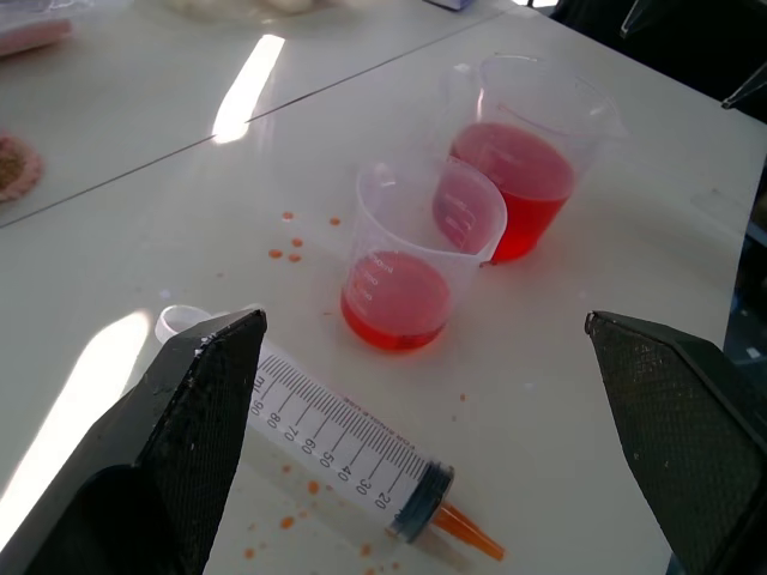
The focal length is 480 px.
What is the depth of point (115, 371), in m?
0.232
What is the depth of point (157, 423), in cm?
6.0
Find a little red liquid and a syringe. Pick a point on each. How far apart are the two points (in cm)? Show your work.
Little red liquid: at (396, 296), depth ~ 24.5 cm
Syringe: at (374, 467), depth ~ 19.7 cm
Offset in the image plane ~ 7.2 cm
Depth offset = 24.5 - 19.7 = 4.8 cm
Straight-line distance = sqrt(offset in the image plane**2 + depth offset**2) = sqrt(7.2**2 + 4.8**2) = 8.7 cm
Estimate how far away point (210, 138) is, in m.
0.365
